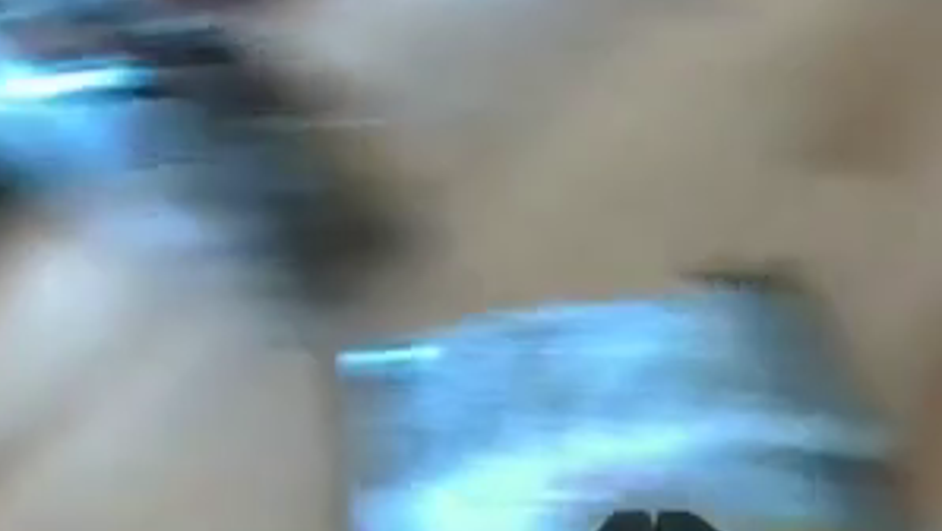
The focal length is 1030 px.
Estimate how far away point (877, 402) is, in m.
0.328
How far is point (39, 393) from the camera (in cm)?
35.2
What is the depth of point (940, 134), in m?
0.383
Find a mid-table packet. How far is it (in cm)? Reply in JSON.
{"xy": [611, 453], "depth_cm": 28.6}
